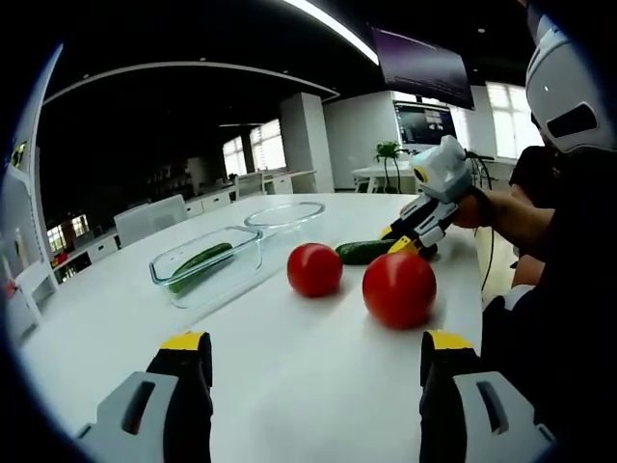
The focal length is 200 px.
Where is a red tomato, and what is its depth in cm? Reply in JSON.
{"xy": [313, 264], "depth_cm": 22.7}
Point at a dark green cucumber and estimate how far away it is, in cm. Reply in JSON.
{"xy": [361, 253], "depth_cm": 30.0}
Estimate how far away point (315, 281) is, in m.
0.227
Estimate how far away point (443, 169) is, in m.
0.217
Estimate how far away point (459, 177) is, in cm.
21.2
